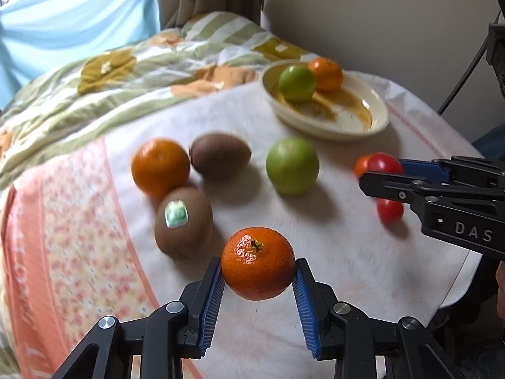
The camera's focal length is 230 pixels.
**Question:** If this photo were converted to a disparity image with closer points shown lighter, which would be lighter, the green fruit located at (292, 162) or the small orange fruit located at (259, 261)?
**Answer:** the small orange fruit

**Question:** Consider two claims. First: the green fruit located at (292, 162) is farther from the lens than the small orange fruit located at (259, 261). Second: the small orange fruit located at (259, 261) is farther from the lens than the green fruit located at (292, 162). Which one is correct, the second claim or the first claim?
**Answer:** the first claim

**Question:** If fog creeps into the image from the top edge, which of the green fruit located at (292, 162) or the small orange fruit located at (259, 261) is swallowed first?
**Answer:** the green fruit

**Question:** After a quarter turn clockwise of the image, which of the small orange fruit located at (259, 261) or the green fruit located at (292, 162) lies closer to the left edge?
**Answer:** the small orange fruit

